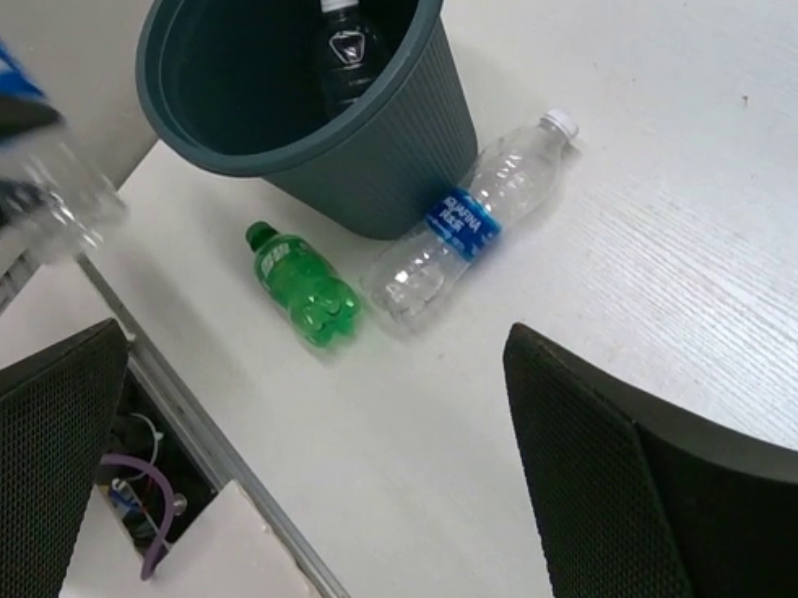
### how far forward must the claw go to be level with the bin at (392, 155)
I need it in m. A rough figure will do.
0.26

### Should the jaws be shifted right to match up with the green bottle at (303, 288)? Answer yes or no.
No

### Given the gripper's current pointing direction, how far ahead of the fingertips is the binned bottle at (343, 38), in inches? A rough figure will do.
15

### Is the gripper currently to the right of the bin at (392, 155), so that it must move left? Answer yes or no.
No

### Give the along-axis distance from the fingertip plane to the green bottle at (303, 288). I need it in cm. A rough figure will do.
26

